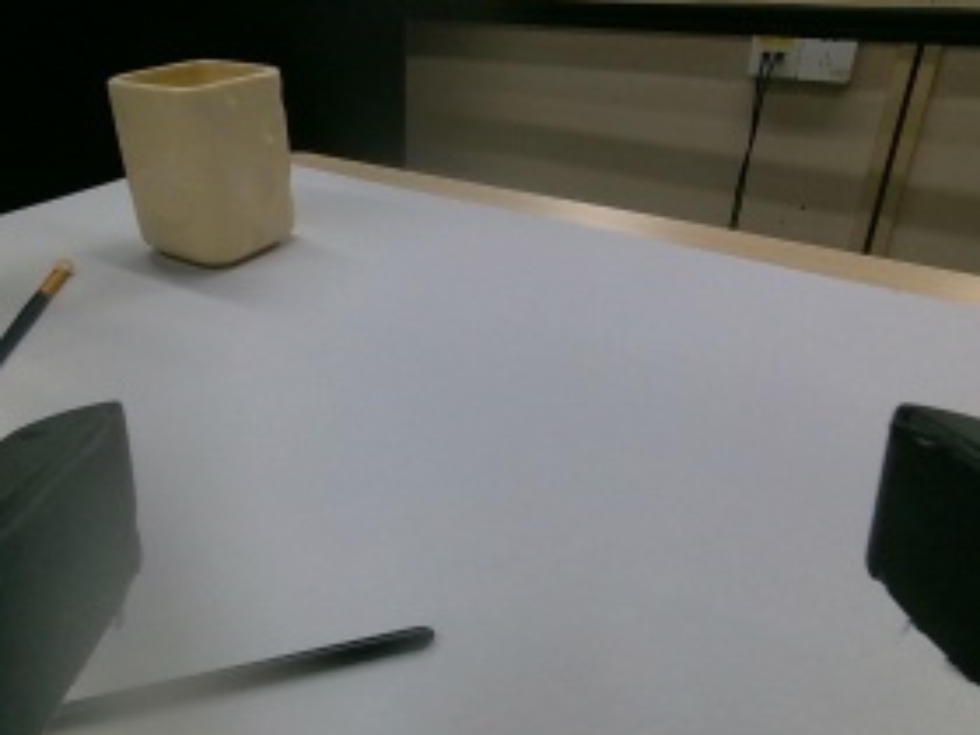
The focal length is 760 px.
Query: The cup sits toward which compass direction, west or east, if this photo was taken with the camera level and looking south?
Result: east
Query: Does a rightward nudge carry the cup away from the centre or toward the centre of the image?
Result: toward the centre
